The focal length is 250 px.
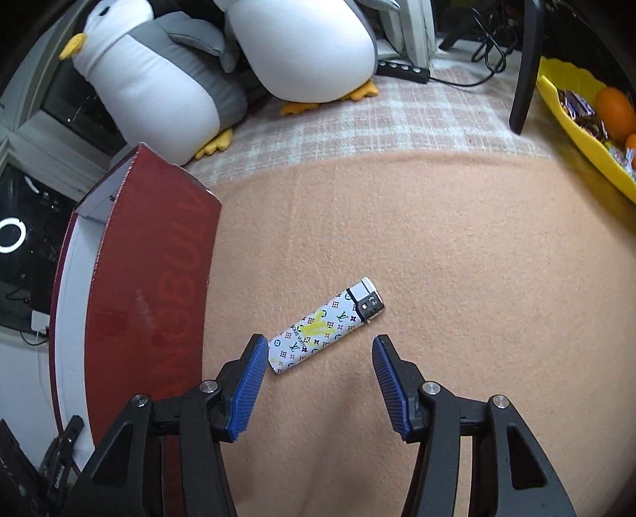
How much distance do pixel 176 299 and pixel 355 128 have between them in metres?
0.204

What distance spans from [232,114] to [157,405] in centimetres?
28.0

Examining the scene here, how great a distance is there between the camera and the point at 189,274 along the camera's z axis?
6.72 inches

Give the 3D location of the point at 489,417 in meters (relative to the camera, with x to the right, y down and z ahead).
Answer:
(0.056, 0.046, 0.056)

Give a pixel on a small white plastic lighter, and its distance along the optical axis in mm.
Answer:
(324, 328), 143 mm

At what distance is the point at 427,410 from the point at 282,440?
0.120 m

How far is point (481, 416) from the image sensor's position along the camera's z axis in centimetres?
6.0

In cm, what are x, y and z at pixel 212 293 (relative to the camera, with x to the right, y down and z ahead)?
(-8.8, 1.4, 18.9)

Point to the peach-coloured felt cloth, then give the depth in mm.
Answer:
(437, 239), 144 mm

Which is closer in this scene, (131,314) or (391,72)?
(131,314)

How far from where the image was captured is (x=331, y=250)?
165mm

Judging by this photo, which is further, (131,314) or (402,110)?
(402,110)

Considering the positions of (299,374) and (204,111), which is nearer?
(299,374)

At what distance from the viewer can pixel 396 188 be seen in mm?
161

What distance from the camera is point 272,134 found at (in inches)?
8.70

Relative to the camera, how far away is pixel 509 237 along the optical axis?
12.7 centimetres

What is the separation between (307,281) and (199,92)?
0.225 meters

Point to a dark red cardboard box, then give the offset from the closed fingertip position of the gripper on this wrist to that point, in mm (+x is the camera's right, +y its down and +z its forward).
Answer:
(151, 278), offset (-113, -35, 6)

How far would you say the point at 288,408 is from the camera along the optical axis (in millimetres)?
147

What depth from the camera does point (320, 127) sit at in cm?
20.1
